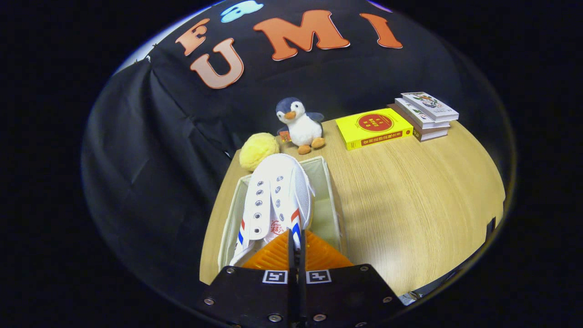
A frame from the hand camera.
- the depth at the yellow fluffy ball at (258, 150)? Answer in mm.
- About 507 mm
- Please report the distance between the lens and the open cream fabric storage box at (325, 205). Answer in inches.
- About 13.8 in
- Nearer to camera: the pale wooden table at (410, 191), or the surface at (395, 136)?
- The pale wooden table at (410, 191)
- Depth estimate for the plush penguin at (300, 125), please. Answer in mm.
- About 496 mm
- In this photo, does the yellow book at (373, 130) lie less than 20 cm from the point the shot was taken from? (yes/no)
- No
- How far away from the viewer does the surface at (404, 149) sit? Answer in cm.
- About 38.6 cm
